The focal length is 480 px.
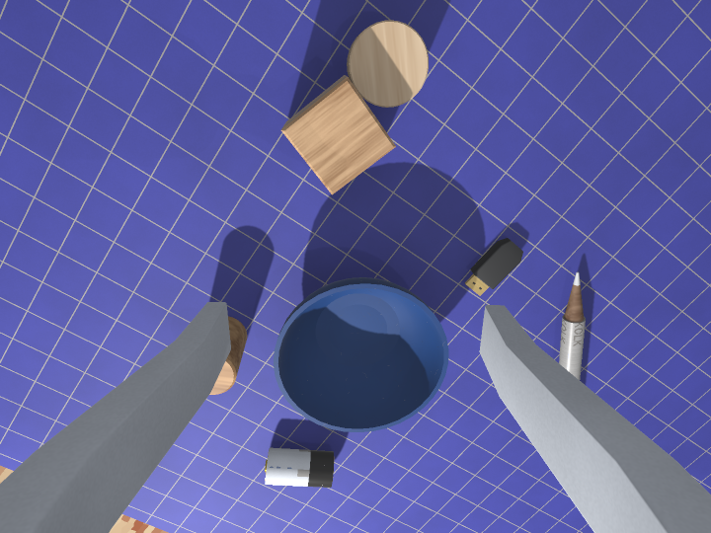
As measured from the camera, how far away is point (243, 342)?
31.9cm

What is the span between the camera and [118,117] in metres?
0.275

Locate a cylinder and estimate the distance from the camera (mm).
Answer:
(388, 63), 250 mm

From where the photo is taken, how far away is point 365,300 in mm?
325

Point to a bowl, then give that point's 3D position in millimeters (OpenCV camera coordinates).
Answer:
(360, 355), at (4, 64, 343)

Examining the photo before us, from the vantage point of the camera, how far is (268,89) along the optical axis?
27.4cm

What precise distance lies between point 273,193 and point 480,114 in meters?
0.135

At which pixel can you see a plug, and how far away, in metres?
(494, 266), 0.316 metres

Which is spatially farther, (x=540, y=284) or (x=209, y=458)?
(x=209, y=458)

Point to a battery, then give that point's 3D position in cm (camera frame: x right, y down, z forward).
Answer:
(299, 468), at (-4.1, 15.0, 35.6)

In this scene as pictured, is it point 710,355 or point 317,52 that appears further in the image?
point 710,355

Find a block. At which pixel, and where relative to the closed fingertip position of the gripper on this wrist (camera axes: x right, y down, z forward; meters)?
(338, 135), offset (-0.009, -0.087, 0.089)

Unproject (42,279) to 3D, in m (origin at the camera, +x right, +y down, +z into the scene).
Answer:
(-0.202, 0.009, 0.310)

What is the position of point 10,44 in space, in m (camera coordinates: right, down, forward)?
(-0.185, -0.119, 0.257)

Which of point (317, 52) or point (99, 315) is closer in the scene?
point (317, 52)

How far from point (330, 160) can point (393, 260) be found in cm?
9.5

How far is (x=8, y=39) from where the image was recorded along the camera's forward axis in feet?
0.841

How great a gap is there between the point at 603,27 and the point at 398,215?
15.8 cm

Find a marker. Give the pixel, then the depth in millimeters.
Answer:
(573, 332), 334 millimeters

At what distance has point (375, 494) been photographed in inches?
15.80

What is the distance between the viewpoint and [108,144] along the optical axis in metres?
0.280

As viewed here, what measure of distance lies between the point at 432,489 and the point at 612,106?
1.048 feet

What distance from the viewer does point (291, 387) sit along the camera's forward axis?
313 millimetres
